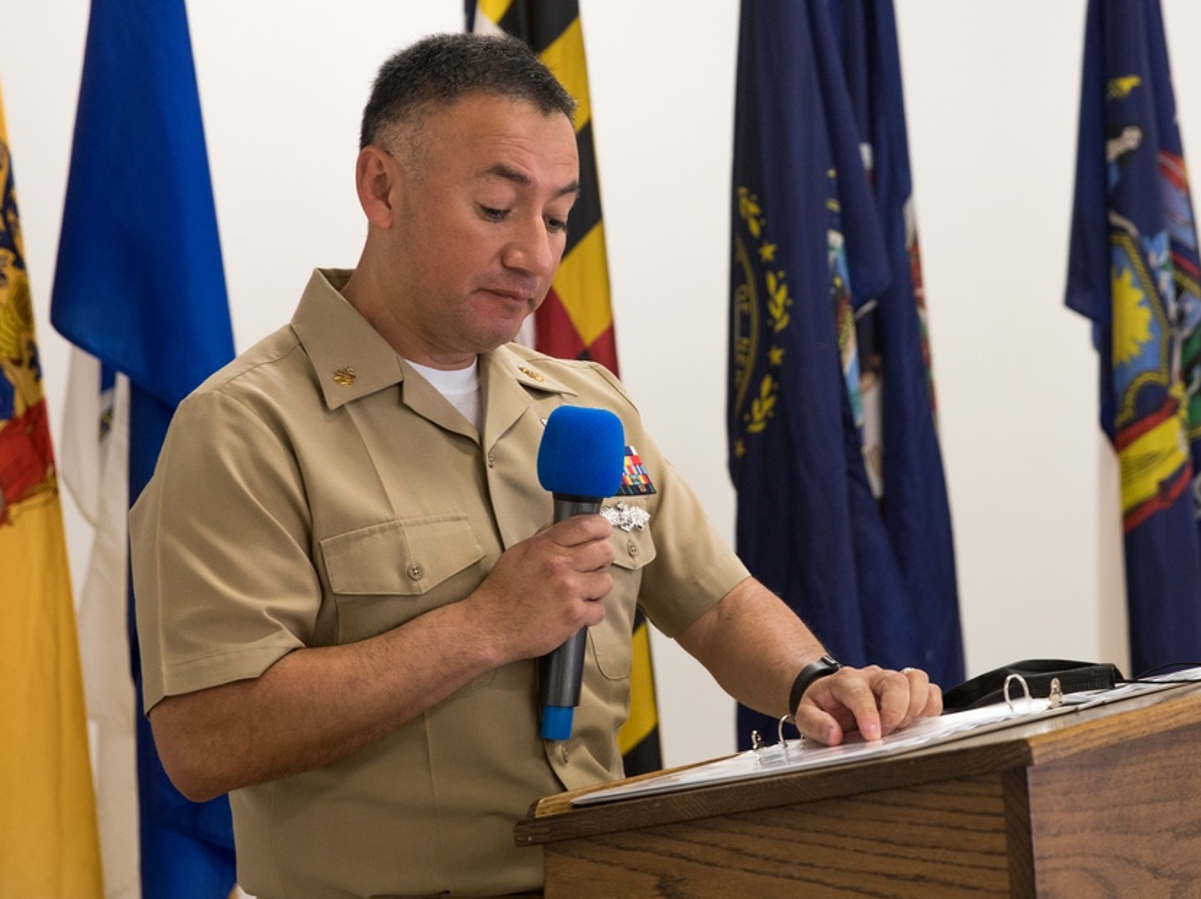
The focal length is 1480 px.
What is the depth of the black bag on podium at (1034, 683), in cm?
151.8
